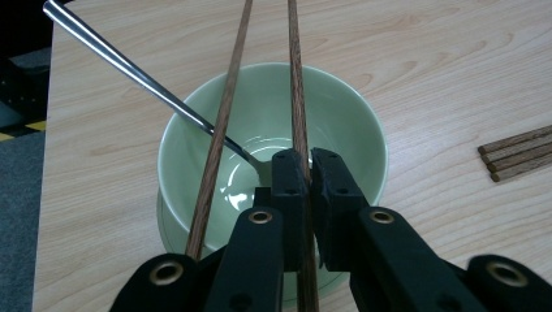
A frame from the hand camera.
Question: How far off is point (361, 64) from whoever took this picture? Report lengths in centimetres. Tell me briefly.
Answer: The photo places point (361, 64) at a depth of 27.8cm.

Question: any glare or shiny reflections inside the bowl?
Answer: Yes, bright reflections near the bottom

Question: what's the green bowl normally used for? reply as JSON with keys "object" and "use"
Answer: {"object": "green bowl", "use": "holding food such as soup, rice or noodles"}

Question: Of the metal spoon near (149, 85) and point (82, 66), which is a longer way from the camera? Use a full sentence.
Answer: Between the metal spoon near (149, 85) and point (82, 66), the greater distance from the camera belongs to point (82, 66).

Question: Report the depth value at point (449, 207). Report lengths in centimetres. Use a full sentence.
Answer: Seen from the camera, point (449, 207) lies at a depth of 20.3cm.

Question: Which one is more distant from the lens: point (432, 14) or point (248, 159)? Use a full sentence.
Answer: Comparing point (432, 14) with point (248, 159), the object at greater depth is point (432, 14).

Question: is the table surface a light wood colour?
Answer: Yes, light wood grain

